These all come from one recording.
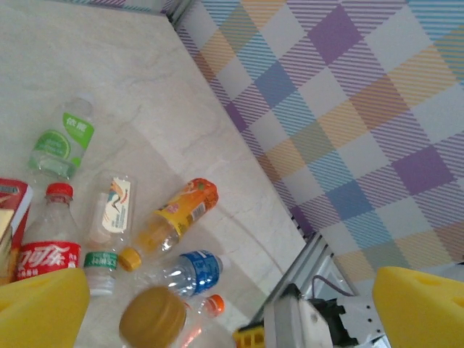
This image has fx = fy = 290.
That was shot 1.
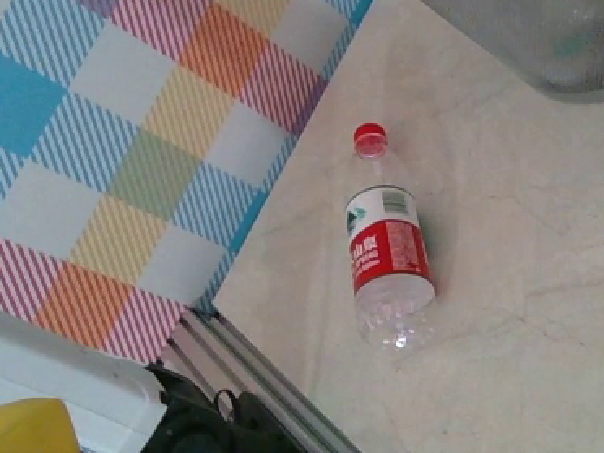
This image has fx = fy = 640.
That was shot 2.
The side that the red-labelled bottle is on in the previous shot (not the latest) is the left.
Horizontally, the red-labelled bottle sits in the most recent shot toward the right.
